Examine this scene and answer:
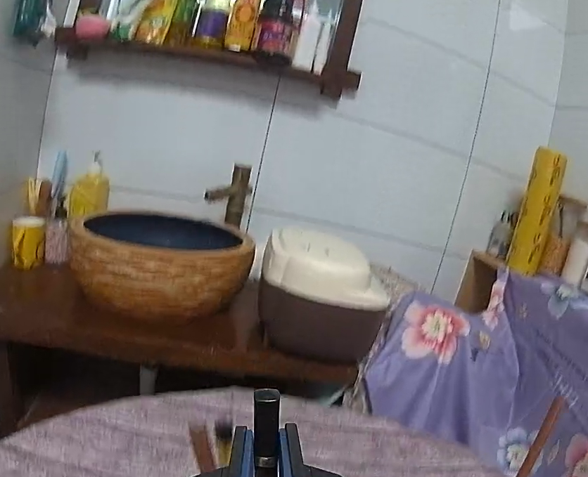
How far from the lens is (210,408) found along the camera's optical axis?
20.74 inches

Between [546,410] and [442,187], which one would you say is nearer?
[546,410]

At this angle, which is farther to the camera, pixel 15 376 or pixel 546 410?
pixel 546 410

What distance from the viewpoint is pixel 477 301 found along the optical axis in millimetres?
1232

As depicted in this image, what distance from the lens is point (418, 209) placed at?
122.8 cm

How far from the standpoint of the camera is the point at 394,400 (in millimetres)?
744

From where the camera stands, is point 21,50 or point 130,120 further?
point 130,120

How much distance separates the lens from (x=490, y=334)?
0.842 m

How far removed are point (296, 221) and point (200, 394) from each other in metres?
0.684

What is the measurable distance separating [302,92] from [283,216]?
339 millimetres

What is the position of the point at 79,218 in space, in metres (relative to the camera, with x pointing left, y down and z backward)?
(0.440, -0.057, -0.823)

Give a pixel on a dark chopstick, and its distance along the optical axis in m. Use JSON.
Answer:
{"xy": [266, 454], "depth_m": 0.109}

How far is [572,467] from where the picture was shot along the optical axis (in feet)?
2.101

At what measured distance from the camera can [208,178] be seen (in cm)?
110.3

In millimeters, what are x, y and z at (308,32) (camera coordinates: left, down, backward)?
(-42, -516, -986)

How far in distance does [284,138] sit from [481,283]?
716 millimetres

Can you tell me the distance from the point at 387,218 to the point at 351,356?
55.6 cm

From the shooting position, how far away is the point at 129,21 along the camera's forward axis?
88.9cm
